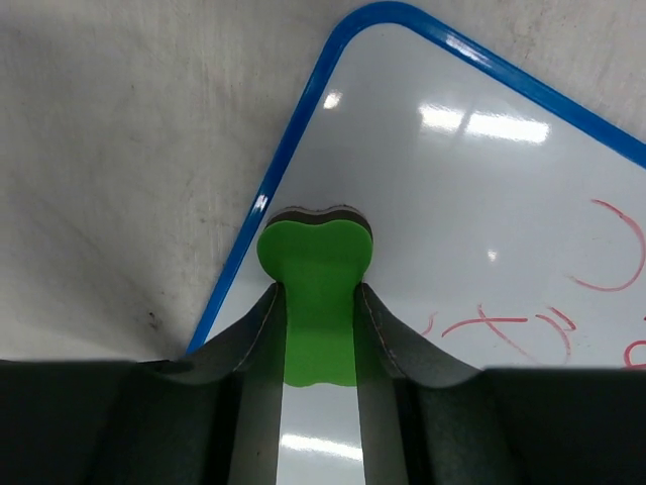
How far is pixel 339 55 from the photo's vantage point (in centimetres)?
12.7

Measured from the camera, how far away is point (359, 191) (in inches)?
5.77

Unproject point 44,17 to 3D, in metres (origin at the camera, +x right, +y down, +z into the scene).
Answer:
(-0.092, -0.075, 0.130)

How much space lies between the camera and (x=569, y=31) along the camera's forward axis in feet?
0.39

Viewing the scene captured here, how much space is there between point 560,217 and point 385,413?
11.5cm

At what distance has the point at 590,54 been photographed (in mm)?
119

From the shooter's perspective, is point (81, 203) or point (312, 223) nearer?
point (312, 223)

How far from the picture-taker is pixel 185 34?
0.13 metres

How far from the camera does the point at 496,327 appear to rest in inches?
6.53

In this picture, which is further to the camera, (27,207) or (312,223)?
(27,207)

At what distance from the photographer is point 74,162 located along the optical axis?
157mm

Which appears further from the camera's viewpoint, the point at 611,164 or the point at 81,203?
the point at 81,203

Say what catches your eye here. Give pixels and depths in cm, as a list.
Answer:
- green eraser (316, 249): 14.5 cm

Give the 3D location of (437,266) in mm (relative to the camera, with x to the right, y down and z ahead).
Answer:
(47, 9, 159)

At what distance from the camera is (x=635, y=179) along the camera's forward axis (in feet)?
0.44

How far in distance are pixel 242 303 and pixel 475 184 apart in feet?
0.37

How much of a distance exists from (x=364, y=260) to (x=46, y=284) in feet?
0.49

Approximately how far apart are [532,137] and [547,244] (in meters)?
0.04
